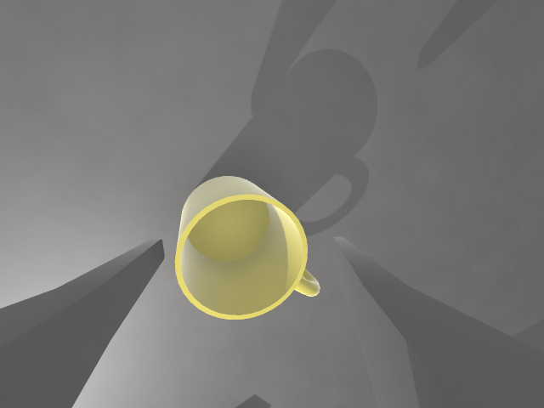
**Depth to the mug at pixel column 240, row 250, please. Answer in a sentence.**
The mug at pixel column 240, row 250 sits about 23.7 centimetres away.

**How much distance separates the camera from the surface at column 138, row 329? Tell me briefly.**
Looks like 23.2 centimetres.

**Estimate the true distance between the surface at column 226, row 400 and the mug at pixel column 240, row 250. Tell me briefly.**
Looks like 16.0 centimetres.

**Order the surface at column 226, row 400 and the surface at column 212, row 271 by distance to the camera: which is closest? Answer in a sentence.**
Pretty sure it's the surface at column 212, row 271.

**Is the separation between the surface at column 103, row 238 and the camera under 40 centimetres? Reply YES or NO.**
YES

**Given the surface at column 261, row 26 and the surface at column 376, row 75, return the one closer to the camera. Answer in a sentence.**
That would be the surface at column 261, row 26.

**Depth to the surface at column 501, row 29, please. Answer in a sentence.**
The depth is 26.5 centimetres.

